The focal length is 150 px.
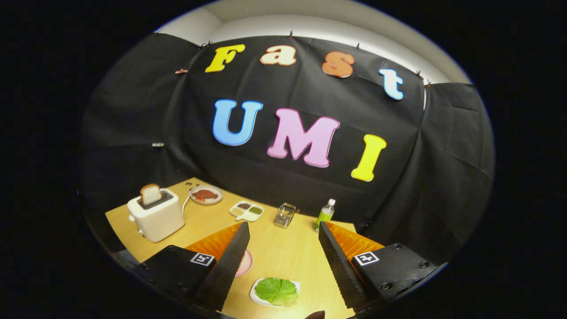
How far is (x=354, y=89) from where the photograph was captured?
2.111 feet

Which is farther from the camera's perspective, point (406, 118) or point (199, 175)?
point (199, 175)

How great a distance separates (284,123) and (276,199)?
0.518 metres

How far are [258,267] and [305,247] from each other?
23.1cm

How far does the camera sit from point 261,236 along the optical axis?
21.26 inches

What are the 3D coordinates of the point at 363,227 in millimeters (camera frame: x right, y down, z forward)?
(536, 498, 835)

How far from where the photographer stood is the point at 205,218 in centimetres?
55.7

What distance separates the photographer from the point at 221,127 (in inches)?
32.27

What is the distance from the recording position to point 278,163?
81.5cm

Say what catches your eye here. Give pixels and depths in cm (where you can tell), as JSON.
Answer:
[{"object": "clear container", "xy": [285, 215]}, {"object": "green bottle", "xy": [325, 214], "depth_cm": 59.8}, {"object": "divided dish", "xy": [247, 211], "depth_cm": 69.5}, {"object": "small white tray", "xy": [257, 298]}]

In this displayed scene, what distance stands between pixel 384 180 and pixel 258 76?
3.444 feet

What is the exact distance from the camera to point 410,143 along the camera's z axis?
0.654 m

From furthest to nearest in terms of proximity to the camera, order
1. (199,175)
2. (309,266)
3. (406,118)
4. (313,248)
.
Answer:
(199,175) > (406,118) > (313,248) > (309,266)

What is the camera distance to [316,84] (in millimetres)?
672

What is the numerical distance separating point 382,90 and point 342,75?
0.857ft

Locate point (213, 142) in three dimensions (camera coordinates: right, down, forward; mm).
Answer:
(-480, -171, 854)

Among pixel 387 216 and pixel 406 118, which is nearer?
pixel 406 118

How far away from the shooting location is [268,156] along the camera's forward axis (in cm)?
81.4
